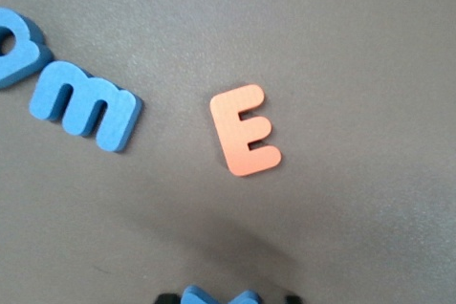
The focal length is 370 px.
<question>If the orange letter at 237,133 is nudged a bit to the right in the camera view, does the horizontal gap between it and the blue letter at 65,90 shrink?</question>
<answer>no</answer>
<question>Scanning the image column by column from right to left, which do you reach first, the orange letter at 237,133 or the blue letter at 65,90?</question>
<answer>the orange letter</answer>
